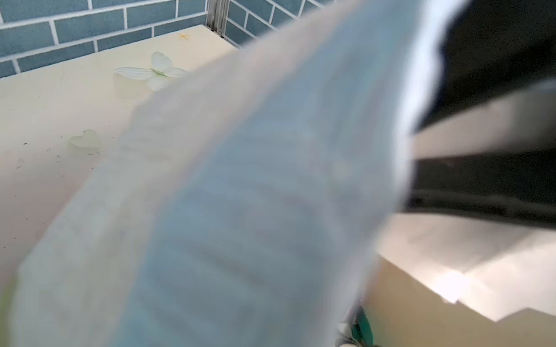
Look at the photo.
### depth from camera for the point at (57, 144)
13.3 inches

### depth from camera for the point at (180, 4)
23.0 inches

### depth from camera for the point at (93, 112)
15.2 inches

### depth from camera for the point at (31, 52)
16.1 inches

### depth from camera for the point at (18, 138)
12.9 inches

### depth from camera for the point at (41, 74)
15.7 inches

